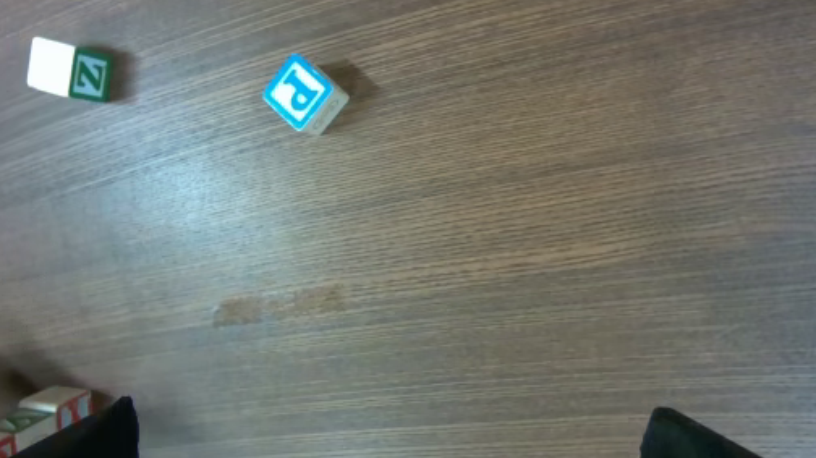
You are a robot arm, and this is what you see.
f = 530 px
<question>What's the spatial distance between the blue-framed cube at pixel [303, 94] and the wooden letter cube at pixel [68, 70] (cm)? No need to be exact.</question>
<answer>approx. 15 cm</answer>
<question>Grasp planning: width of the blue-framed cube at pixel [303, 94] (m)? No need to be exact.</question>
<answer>approx. 0.04 m</answer>
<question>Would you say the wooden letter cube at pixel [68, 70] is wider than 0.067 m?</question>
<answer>no</answer>
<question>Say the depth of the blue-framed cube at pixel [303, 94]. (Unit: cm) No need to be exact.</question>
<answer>approx. 27 cm</answer>
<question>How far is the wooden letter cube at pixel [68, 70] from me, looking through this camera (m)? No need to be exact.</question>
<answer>approx. 0.30 m</answer>
